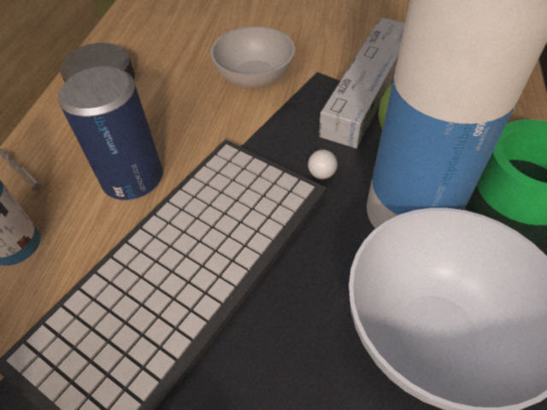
In the depth comparison of the ball seen at [322, 164] and the bowl seen at [253, 56], the closer one is the ball.
The straight-line distance between the keyboard seen at [163, 289] and the ball seen at [322, 164] is 196 mm.
A string stretched from the bowl seen at [253, 56] to the spot at [376, 116] would measure 188 mm.
The real-world distance between the spot at [58, 50] and the spot at [426, 172] is approximately 708 mm.
From where the picture was taken, the keyboard seen at [163, 289] is about 396 mm away.
The distance from the camera to the spot at [58, 50] is 803 mm.
The z-distance from the camera to the spot at [376, 116] is 546 mm.
